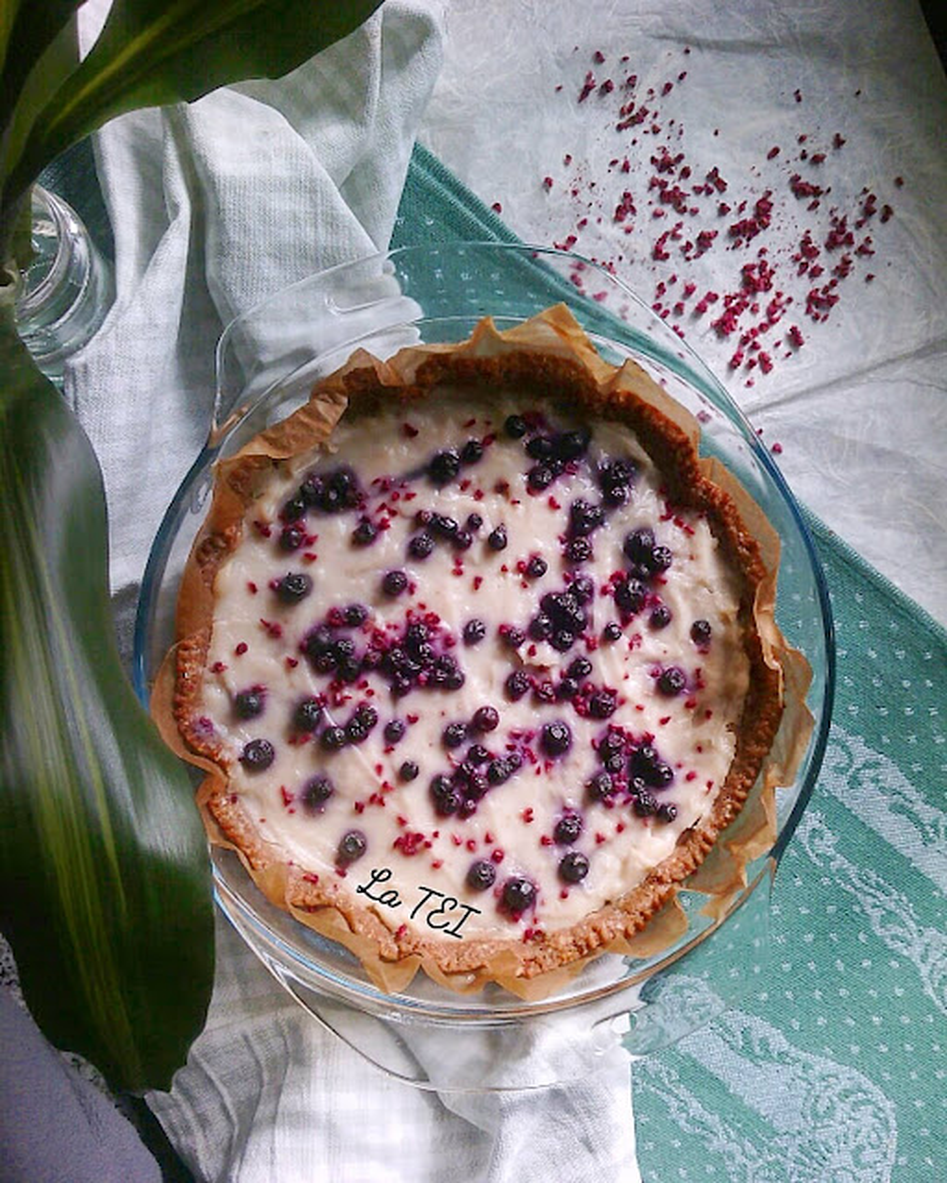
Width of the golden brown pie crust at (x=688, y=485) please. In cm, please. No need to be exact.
23
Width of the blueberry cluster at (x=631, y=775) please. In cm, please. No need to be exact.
4
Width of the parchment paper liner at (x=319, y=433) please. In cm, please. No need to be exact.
22
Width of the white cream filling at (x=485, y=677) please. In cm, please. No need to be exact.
19
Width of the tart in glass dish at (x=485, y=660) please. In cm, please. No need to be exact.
22
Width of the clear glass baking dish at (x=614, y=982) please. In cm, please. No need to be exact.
24
